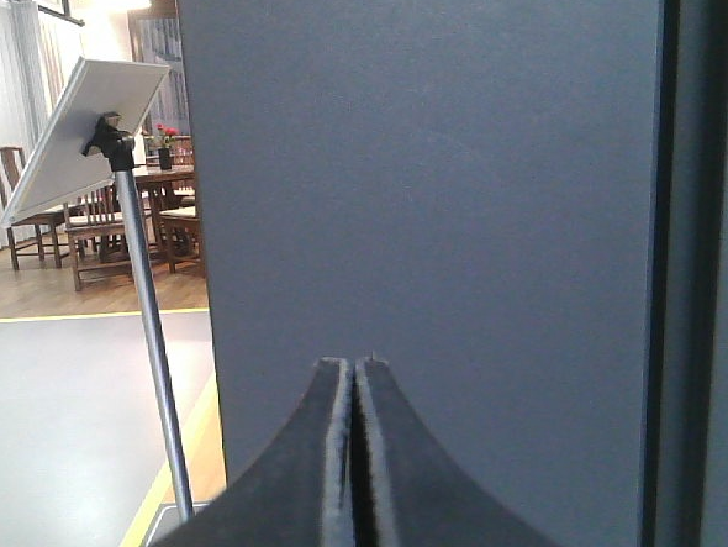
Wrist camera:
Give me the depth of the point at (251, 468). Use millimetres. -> 79 millimetres
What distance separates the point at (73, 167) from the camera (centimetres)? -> 76.7 centimetres
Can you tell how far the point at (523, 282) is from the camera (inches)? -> 20.1 inches
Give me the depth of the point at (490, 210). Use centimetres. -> 49.3 centimetres
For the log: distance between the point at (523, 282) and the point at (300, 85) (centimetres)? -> 24.2 centimetres
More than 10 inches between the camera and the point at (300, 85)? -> yes
